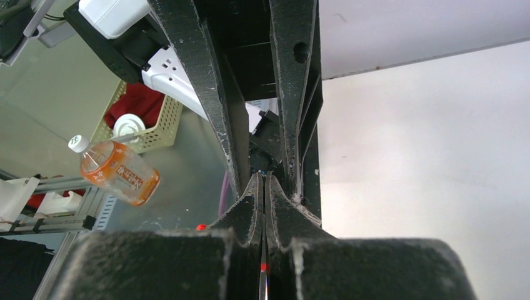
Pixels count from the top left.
Q1. Is the orange bottle at (x=115, y=168) closer to the right or left edge of the photo?
A1. Left.

Q2. Of the two upright gridlines in a rule-of-thirds overlay, which one, left or right, is closer to the orange bottle at (x=115, y=168)?
A2. Left.

Q3. Suppose the basket at (x=157, y=137) and a cup placed at the exact middle of the image trade positions. Which way does the cup travel, left or right?
A3. Left.

